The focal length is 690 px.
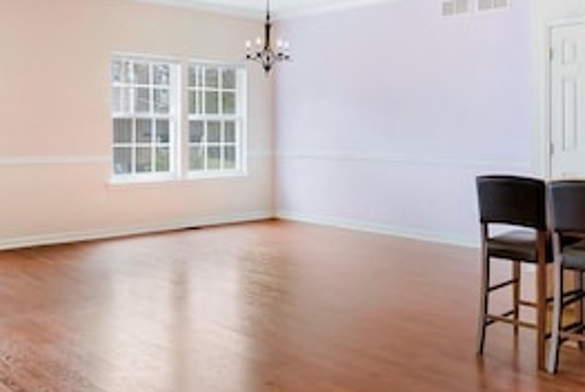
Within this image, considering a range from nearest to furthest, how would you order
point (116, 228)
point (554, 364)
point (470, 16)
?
point (554, 364) < point (470, 16) < point (116, 228)

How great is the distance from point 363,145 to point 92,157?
312 cm

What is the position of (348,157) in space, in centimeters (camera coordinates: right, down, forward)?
(71, -49, 847)

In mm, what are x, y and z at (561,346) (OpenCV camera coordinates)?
(1519, 842, 3760)

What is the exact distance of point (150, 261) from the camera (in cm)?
659

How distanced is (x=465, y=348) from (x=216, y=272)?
8.90ft

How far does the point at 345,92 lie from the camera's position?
8.45 m

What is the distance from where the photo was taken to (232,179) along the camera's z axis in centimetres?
920

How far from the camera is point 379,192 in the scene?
8127mm

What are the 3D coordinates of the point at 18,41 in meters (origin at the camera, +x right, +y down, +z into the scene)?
(-2.78, -1.59, 7.30)

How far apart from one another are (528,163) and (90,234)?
191 inches

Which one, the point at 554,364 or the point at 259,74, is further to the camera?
the point at 259,74

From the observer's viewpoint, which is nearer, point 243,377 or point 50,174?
point 243,377

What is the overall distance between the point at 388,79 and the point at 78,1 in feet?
11.5

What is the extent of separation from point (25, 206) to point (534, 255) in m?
5.70

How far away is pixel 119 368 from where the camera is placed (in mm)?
3666

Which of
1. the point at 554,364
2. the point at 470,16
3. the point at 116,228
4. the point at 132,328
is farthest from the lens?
the point at 116,228

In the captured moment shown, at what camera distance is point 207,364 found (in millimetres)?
3687

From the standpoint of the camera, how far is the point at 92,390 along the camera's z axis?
3367 millimetres

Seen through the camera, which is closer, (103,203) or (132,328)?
(132,328)

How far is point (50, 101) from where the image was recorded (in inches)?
299

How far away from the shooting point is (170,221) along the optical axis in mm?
8632

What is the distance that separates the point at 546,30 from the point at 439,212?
2.46 m
